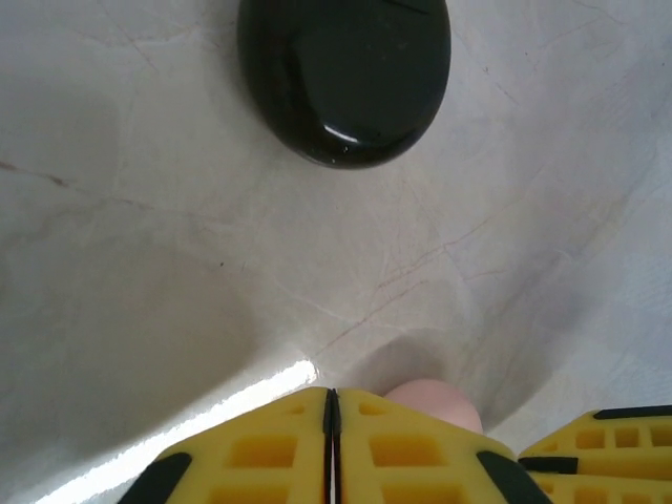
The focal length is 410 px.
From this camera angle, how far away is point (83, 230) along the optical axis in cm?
7.6

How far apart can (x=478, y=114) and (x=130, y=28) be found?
102 millimetres

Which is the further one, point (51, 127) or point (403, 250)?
point (403, 250)

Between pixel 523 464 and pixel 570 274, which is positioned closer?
pixel 523 464

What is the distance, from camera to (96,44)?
0.233 ft

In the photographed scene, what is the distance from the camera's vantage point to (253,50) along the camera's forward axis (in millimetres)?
74

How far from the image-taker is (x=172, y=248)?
0.281ft

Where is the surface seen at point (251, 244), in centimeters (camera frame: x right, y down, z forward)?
(-1.8, -0.2, 9.6)

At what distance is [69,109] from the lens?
2.79 inches

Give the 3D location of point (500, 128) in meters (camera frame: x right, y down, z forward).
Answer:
(0.058, -0.042, 0.139)

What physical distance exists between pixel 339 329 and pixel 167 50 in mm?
79

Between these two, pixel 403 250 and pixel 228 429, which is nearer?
pixel 228 429

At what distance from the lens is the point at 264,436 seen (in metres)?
0.068

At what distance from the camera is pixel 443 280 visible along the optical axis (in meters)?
0.139

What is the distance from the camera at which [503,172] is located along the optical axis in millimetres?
146

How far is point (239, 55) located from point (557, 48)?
0.421 feet

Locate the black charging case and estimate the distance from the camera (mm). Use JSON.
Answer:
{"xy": [344, 79], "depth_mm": 79}

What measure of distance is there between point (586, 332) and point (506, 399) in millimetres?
71
